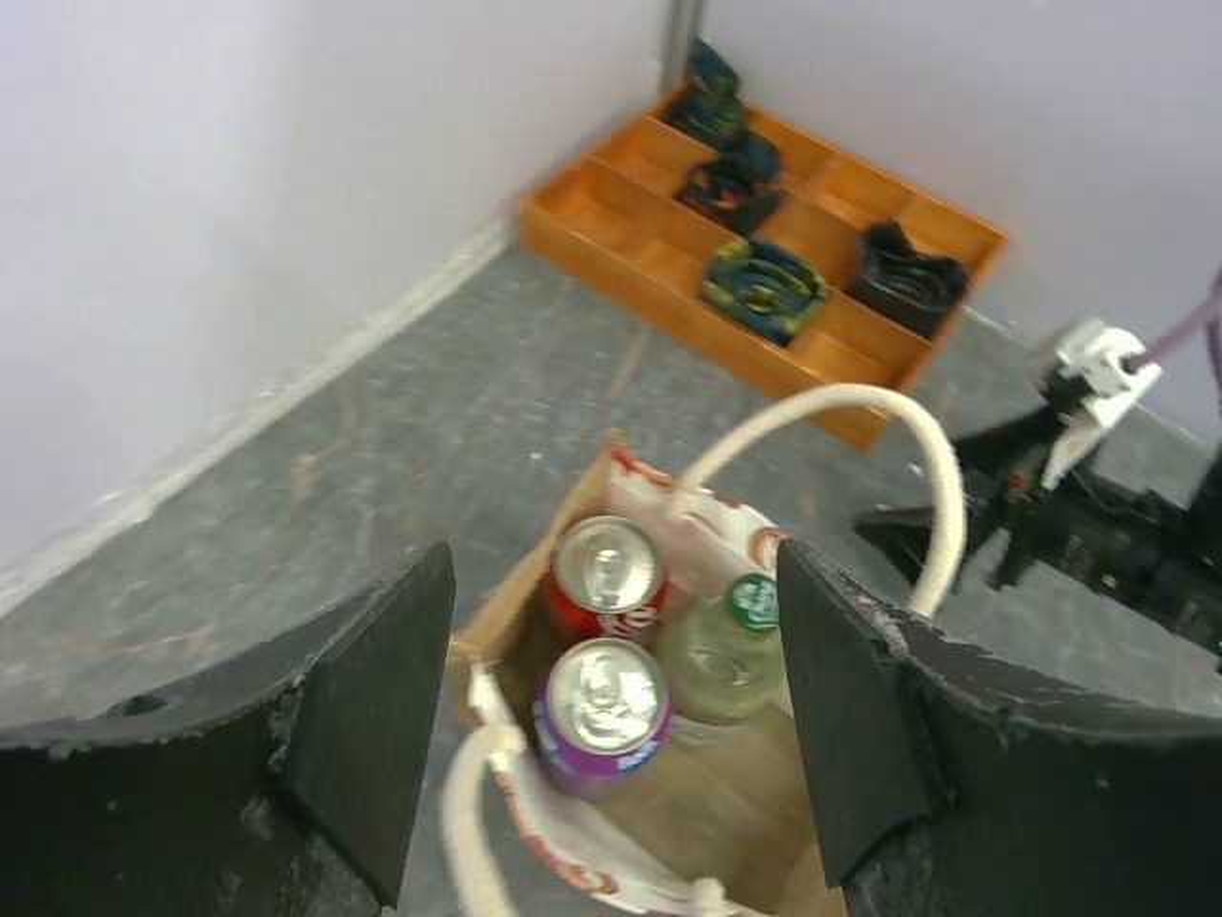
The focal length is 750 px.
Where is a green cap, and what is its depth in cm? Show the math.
Location: (753, 593)
Edges: (753, 574), (753, 629)
Size in the image = 629 - 574 = 55 px
Real size ≈ 2.4 cm
Distance = focal length · real size / size in the image = 750 · 2.4 / 55 = 32.7 cm
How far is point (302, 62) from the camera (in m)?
0.412
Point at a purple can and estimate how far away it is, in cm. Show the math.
Location: (604, 698)
Edges: (553, 670), (646, 764)
Size in the image = √((646 - 553)² + (764 - 670)²) = 132 px
Real size ≈ 6.0 cm
Distance = focal length · real size / size in the image = 750 · 6.0 / 132 = 34.1 cm
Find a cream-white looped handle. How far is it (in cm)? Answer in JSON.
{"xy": [478, 877], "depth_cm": 20.3}
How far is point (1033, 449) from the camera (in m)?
0.390
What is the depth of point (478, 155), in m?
0.575
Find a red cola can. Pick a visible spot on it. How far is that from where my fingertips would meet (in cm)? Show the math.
Where the fingertips would meet: pixel (610, 553), depth ≈ 14.9 cm
Red cola can: pixel (604, 587), depth ≈ 37.3 cm
Ahead = object depth - fingertip depth = 37.3 - 14.9 = 22.4 cm
Right of the fingertips ≈ -0.7 cm
Down from the fingertips ≈ 4.6 cm
Total distance = √(ahead² + right² + down²) = √(22.4² + (-0.7)² + 4.6²) = 22.9 cm
